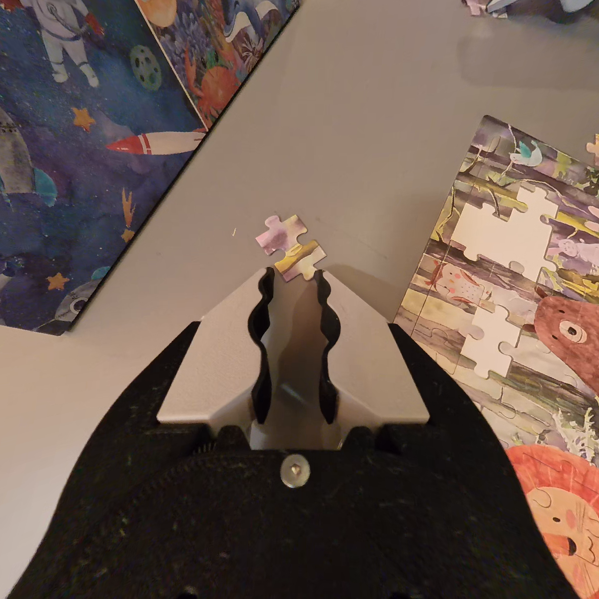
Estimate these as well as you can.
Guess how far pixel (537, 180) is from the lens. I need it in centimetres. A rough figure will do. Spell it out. Nineteen centimetres
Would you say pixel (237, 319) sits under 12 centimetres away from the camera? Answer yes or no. Yes
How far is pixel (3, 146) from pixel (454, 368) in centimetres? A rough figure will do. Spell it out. Twenty-three centimetres
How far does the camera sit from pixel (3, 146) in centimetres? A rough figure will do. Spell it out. Nine centimetres
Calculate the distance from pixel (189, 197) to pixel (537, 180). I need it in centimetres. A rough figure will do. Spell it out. Twenty-five centimetres
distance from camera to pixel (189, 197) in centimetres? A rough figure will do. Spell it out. Sixteen centimetres
